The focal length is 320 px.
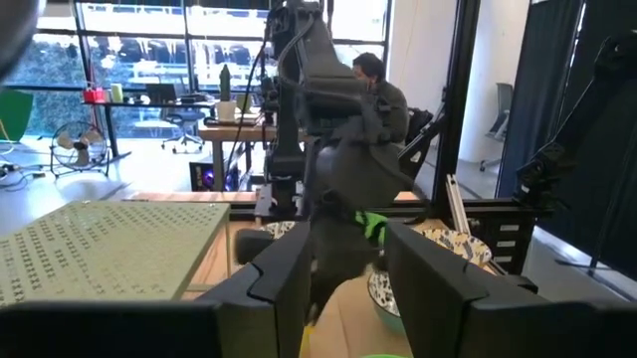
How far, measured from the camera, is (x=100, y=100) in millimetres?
3561

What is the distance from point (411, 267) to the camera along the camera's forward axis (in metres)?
0.08

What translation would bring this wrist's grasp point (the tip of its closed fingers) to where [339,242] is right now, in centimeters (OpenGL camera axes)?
(0.8, -3.7, -19.2)

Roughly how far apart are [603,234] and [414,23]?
257.2 centimetres

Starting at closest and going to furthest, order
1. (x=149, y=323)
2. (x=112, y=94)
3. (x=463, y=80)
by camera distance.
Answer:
(x=149, y=323) → (x=463, y=80) → (x=112, y=94)

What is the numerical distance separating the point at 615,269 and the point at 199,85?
4.14 metres

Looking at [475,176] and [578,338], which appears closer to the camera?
[578,338]

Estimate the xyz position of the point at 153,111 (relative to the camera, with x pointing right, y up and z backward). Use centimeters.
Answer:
(-197.8, 83.5, -379.1)

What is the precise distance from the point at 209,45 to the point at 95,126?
1.67 meters

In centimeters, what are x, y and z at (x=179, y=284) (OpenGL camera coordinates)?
(-12.1, -8.8, -27.4)

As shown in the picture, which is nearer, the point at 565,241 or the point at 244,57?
the point at 565,241

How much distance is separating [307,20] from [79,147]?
4.13 m

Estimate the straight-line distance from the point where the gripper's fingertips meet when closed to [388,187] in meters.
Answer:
0.19

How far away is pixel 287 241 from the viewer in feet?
0.29

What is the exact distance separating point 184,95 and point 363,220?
392.5cm

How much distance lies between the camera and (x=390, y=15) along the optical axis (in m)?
3.40

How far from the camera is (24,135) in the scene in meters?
3.74

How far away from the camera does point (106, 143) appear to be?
3.75m

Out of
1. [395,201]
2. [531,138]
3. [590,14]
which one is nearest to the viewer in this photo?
[395,201]

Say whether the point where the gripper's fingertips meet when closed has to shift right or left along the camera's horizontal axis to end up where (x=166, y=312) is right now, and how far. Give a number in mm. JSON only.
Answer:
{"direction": "left", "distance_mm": 27}

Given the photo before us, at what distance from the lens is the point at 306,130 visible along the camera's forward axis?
13.07 inches

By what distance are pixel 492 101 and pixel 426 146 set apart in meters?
3.46

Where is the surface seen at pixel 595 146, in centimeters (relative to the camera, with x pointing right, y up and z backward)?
(186.3, 24.2, -216.0)

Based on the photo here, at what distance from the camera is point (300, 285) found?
8.3 centimetres

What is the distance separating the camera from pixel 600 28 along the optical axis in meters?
2.15

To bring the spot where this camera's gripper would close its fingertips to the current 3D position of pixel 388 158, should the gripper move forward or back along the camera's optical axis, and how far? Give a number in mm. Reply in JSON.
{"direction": "forward", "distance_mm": 182}

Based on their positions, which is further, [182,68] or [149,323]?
[182,68]
